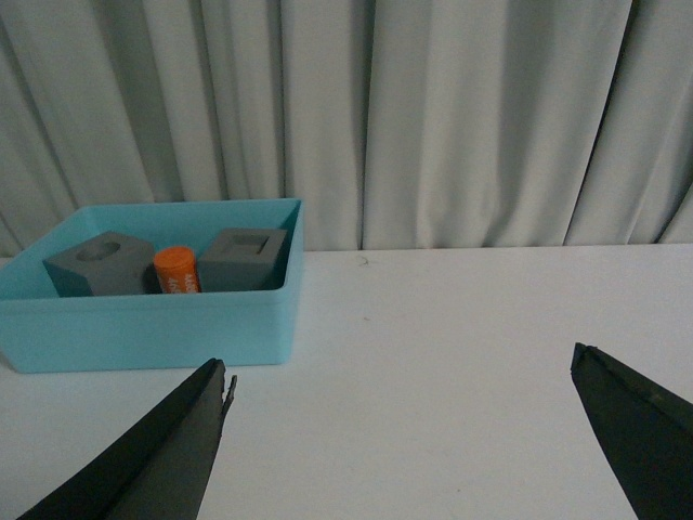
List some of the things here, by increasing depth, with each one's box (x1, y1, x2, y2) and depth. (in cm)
orange pill bottle: [154, 246, 200, 294], 49.5 cm
gray block with hole: [197, 229, 287, 292], 50.5 cm
gray block with hole: [43, 232, 158, 297], 50.7 cm
gray curtain: [0, 0, 693, 256], 57.4 cm

